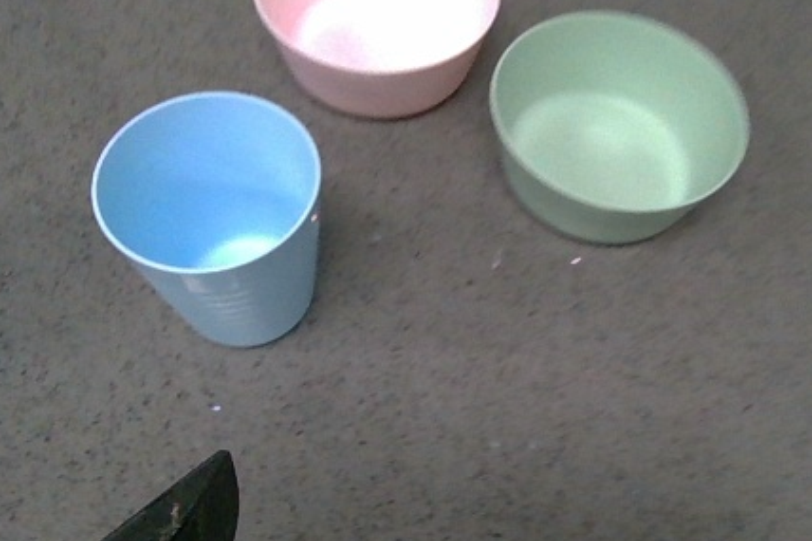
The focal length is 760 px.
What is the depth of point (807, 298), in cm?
36.1
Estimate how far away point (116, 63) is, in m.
0.389
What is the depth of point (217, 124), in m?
0.284
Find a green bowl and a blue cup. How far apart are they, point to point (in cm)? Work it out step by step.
Green bowl: at (621, 122), depth ≈ 39.8 cm
Blue cup: at (209, 181), depth ≈ 30.3 cm
Gap in the image plane ≈ 18.9 cm
Depth gap = 39.8 − 30.3 = 9.5 cm
Distance = √(gap in the image plane² + depth gap²) = √(18.9² + 9.5²) = 21.2 cm
